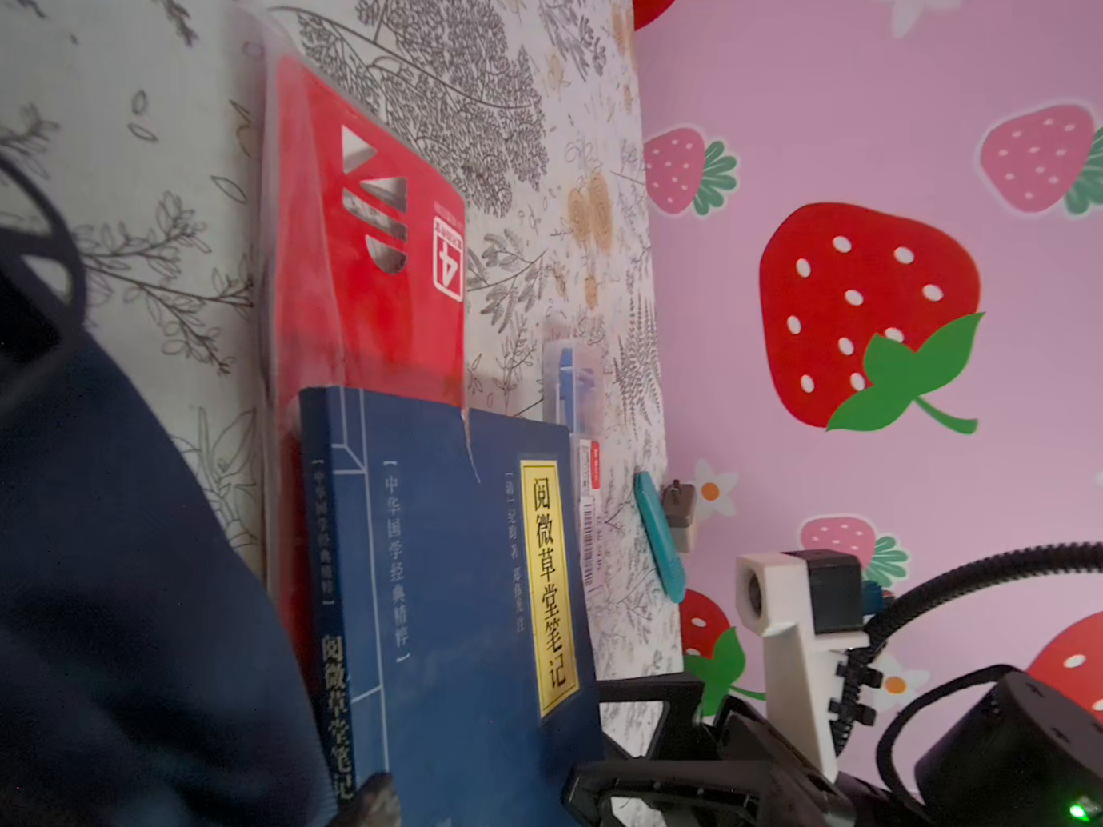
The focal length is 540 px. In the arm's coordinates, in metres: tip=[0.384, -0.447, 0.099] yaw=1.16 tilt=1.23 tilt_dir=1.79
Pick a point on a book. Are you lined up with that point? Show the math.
Book: pixel (450, 605)
Where the gripper would land if lowered straight down: (320, 758)
Error right in the picture ≈ 0.040 m
Error up in the picture ≈ 0.027 m
Picture right, in the arm's axes = (cos(yaw), sin(yaw)) = (cos(1.16), sin(1.16)) = (0.399, 0.917)
Picture up, in the arm's axes = (-sin(yaw), cos(yaw)) = (-0.917, 0.399)
Move = error right × picture right + error up × picture up = 0.040 × (0.399, 0.917) + 0.027 × (-0.917, 0.399) = (-0.009, 0.047) m
New position = tip + move = (0.384, -0.447) + (-0.009, 0.047) = (0.375, -0.400) m
Length of the move = √((-0.009)² + 0.047²) = 0.048 m
Lined up (within 0.02 m)? 0.048 ≥ 0.02, so no
